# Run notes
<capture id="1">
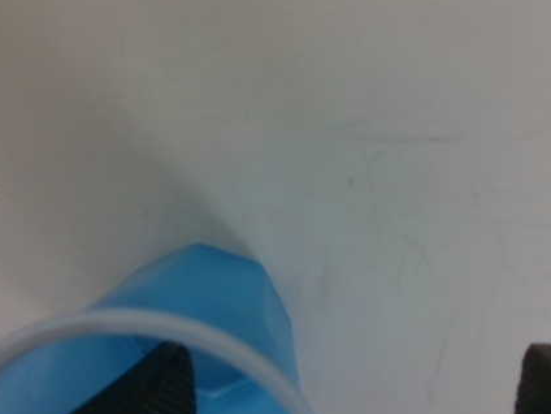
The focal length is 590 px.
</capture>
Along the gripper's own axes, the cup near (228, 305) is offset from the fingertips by 3.1 centimetres to the left, 0.0 centimetres up and 3.7 centimetres forward.
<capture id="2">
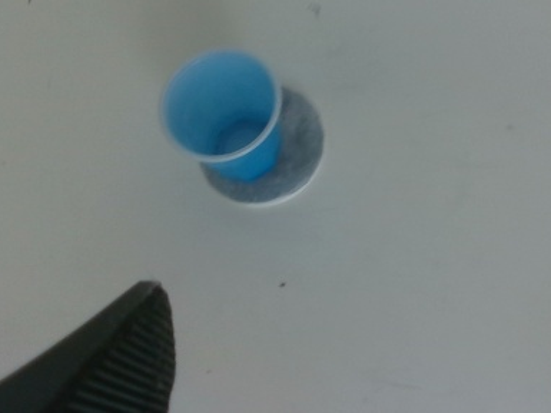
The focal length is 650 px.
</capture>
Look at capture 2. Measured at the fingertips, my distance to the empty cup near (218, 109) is 32.5 centimetres.
